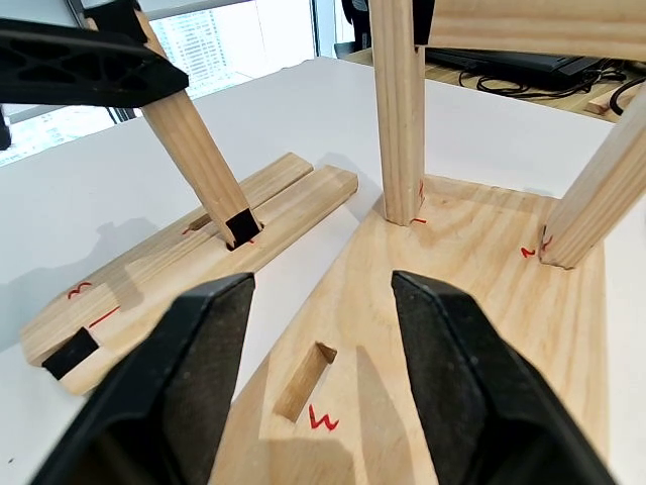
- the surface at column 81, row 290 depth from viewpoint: 21 centimeters.
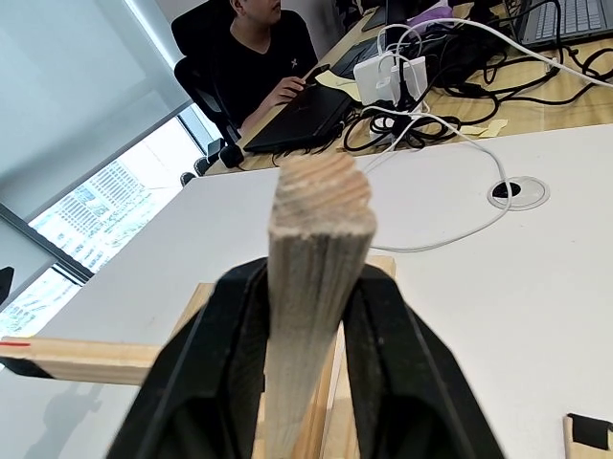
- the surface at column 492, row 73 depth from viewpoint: 55 centimeters.
